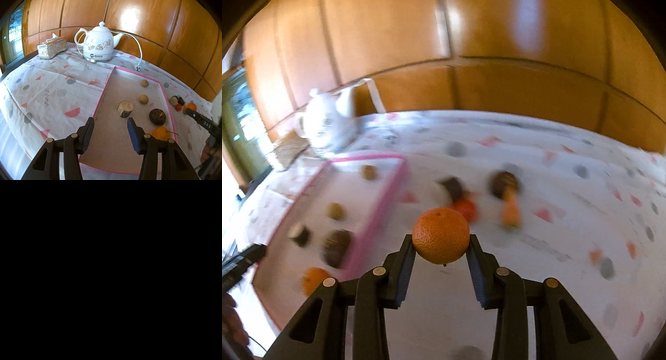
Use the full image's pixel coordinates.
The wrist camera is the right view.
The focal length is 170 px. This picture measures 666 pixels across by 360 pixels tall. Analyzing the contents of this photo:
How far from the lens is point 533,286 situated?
0.067 meters

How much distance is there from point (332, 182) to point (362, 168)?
8.8 centimetres

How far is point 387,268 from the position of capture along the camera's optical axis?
0.082m

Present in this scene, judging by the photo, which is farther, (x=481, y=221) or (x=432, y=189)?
(x=432, y=189)

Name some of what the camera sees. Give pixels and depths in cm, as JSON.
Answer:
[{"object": "pink-rimmed tray", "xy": [386, 199], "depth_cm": 21.3}, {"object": "tomato", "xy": [466, 208], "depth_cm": 18.9}, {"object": "orange tangerine", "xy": [440, 235], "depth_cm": 9.9}, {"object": "carrot", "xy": [510, 210], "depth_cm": 18.3}]

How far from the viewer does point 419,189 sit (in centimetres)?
24.6

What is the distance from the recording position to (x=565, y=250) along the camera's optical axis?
15.1cm

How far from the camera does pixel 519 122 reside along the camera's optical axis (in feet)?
1.130

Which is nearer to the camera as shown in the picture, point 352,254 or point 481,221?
point 352,254

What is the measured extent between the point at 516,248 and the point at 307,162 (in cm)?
55.3

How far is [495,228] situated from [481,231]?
0.017m

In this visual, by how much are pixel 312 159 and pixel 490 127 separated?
1.636 ft

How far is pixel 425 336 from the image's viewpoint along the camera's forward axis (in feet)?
0.368

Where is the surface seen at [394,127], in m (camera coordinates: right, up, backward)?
(-0.125, 0.175, -0.421)

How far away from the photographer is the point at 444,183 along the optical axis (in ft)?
0.664

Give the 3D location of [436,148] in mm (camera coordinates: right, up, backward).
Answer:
(-8, 79, -299)

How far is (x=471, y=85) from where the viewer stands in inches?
13.38

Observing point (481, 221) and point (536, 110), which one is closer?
point (481, 221)
